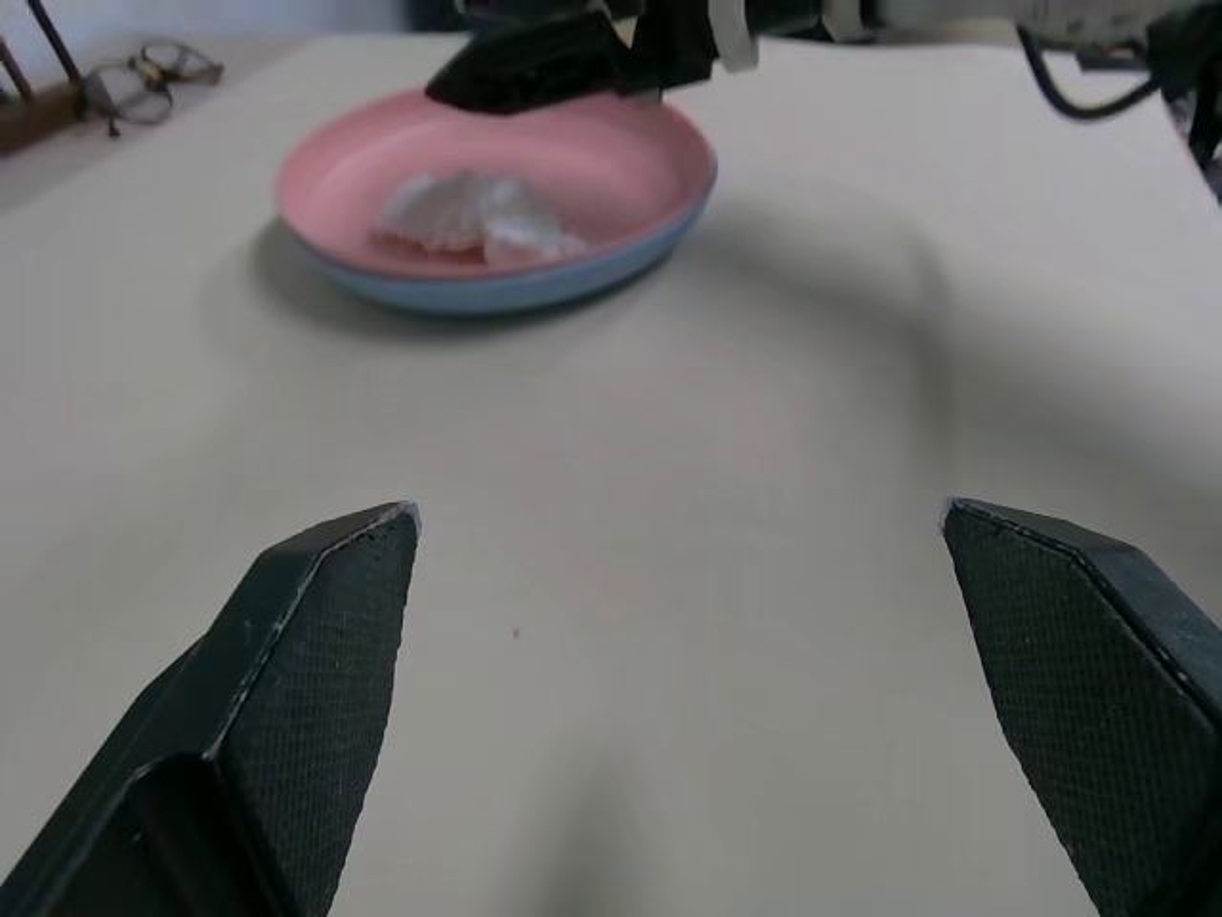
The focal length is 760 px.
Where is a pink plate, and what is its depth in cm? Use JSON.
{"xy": [573, 184], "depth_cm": 36.8}
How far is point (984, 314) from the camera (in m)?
0.28
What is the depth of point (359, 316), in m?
0.31
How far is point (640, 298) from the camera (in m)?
0.30
